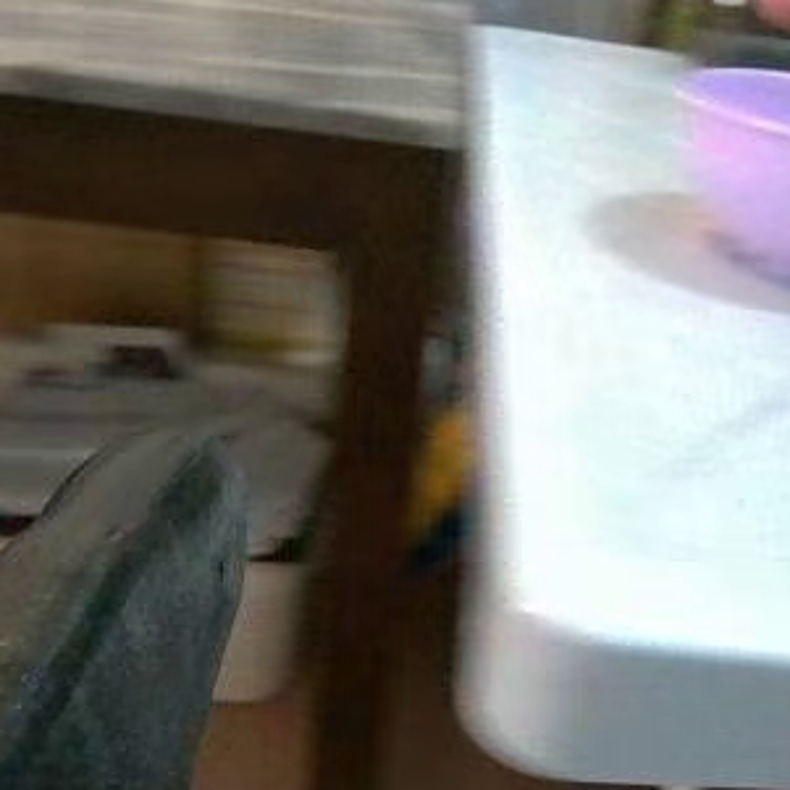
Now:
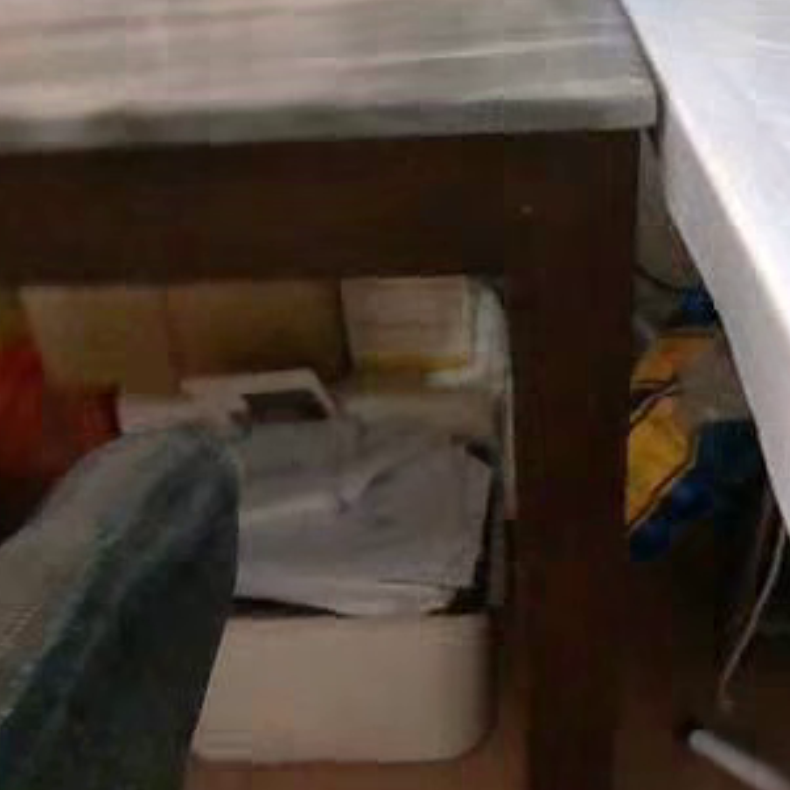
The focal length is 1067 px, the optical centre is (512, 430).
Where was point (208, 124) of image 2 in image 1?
[106, 91]
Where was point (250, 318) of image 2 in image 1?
[119, 276]
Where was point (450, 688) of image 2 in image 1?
[258, 634]
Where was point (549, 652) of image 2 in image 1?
[342, 584]
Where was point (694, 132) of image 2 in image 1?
[484, 158]
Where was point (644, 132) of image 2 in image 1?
[457, 155]
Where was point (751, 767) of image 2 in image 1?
hidden
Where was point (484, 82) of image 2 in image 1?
[335, 95]
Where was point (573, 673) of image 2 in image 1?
[361, 606]
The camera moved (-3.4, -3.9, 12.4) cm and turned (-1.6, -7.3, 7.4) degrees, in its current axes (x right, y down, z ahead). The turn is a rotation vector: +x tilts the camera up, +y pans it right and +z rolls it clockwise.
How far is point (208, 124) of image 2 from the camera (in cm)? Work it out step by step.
In image 1: (106, 91)
Lens distortion: small
Without the rotation = (106, 91) rotated by (1.6, 7.3, -7.4) degrees = (212, 118)
Disparity in y = 118 − 124 = -6 px, too small to triangulate
Depth ≈ 44.7 cm
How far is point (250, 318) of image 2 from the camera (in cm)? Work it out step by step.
In image 1: (119, 276)
Lens distortion: small
Without the rotation = (119, 276) rotated by (1.6, 7.3, -7.4) degrees = (248, 294)
Disparity in y = 294 − 318 = -24 px
Pixels from centre = 294 − 430 = -136 px
Depth = (focal length × move down − pixels from centre × move ahead) / disparity = (1067 × (-3.9) − (-136) × 12.4) / (-24) = (-4161.3 − (-1686.4)) / (-24) = -2474.9 / (-24) = 103.1 cm
